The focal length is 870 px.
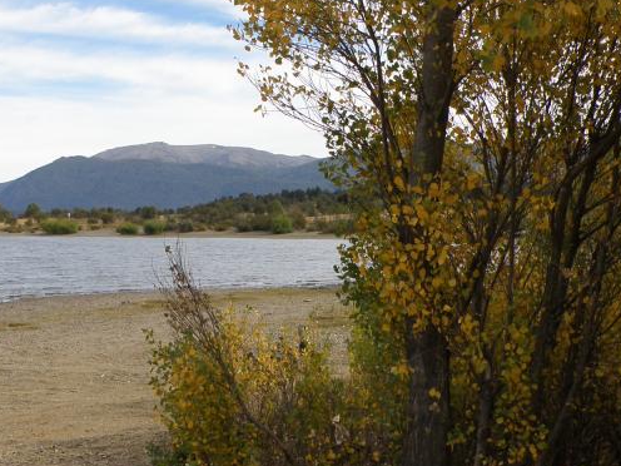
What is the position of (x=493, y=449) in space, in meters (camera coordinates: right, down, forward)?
(1.22, 1.44, 5.73)

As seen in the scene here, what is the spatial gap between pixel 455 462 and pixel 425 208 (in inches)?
80.2

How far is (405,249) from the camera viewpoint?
4.96m

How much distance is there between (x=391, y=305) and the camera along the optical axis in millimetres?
4983

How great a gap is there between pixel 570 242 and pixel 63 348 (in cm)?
1719

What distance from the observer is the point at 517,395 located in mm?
5090

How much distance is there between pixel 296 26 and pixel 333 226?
53.8 inches

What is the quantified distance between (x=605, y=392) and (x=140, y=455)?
4676 mm

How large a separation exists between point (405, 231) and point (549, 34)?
1368mm

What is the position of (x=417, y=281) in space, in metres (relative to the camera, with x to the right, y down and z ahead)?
(0.61, 0.28, 4.94)

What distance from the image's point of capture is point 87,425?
11372 mm

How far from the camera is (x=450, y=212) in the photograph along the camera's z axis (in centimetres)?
516

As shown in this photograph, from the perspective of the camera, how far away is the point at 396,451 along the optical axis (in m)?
6.19

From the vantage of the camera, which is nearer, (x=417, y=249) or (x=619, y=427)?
(x=417, y=249)

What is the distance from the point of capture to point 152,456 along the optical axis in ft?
24.7

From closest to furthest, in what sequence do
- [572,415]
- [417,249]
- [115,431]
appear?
[417,249]
[572,415]
[115,431]

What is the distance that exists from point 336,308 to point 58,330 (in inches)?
313

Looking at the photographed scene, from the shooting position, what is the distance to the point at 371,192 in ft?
18.7

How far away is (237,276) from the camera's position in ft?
163

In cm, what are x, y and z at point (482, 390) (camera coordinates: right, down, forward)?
(106, 97, 531)

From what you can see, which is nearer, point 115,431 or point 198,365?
point 198,365

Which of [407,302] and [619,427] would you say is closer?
[407,302]

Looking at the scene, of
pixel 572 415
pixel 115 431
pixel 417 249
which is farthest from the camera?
pixel 115 431
